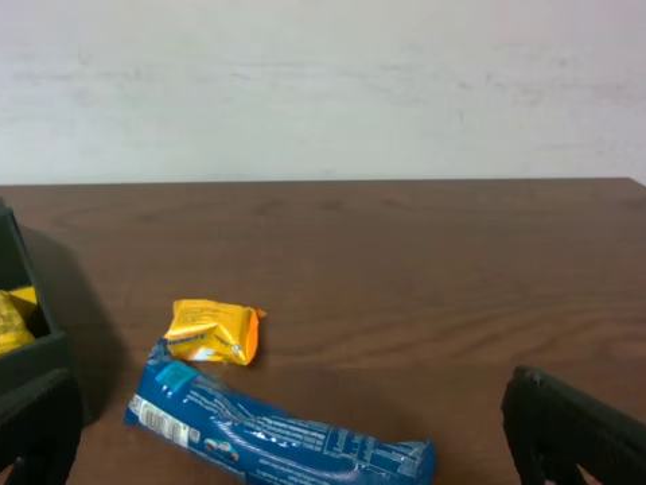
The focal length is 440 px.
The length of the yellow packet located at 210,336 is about 0.061 meters.
